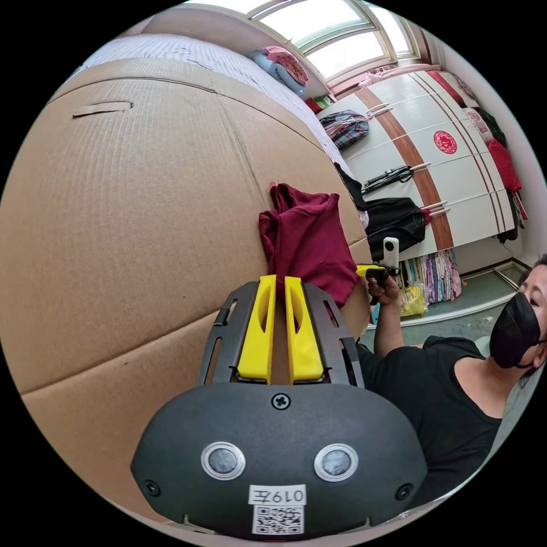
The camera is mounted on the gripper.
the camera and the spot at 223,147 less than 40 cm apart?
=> yes
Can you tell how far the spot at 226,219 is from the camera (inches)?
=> about 8.6 in
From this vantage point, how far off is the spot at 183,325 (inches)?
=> about 5.9 in
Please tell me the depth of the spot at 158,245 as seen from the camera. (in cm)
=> about 14.6 cm
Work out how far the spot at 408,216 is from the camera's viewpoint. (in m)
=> about 1.653 m
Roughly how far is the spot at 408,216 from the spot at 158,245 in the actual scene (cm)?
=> about 258.1 cm
